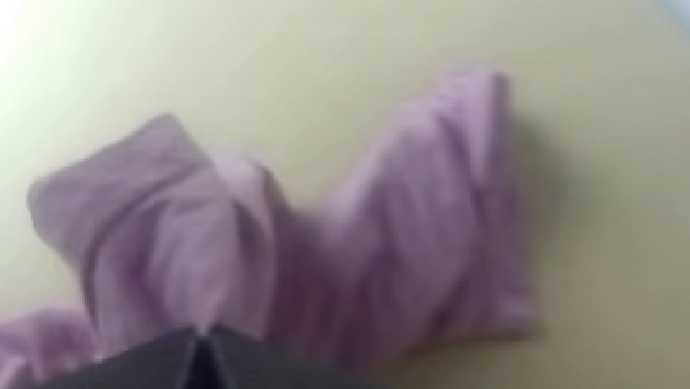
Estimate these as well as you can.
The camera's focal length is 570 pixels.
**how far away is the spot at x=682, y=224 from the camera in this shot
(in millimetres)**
approx. 327 millimetres

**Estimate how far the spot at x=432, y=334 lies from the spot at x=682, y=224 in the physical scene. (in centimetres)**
approx. 19.6 centimetres

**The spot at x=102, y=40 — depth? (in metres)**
approx. 0.339 metres

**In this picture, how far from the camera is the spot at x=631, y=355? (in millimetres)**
approx. 287 millimetres

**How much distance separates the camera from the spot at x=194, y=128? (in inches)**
approx. 12.5 inches

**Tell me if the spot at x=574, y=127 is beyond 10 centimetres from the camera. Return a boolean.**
true

